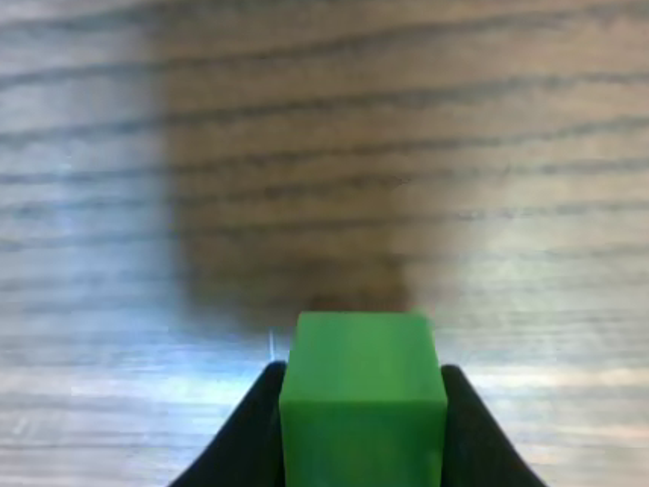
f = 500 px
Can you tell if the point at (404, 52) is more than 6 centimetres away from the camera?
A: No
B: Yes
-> B
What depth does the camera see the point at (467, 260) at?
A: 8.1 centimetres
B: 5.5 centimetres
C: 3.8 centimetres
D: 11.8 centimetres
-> D
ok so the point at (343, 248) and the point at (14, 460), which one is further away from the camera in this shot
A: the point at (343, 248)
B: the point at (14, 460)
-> B
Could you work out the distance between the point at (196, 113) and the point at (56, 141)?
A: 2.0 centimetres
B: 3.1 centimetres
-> B
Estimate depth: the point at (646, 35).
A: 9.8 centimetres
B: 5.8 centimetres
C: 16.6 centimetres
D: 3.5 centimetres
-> A
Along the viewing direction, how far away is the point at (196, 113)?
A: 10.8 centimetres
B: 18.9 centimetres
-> A
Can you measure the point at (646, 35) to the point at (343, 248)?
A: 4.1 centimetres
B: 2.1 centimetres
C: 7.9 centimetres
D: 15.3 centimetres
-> C
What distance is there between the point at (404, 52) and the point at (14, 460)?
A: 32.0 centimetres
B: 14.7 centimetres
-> B
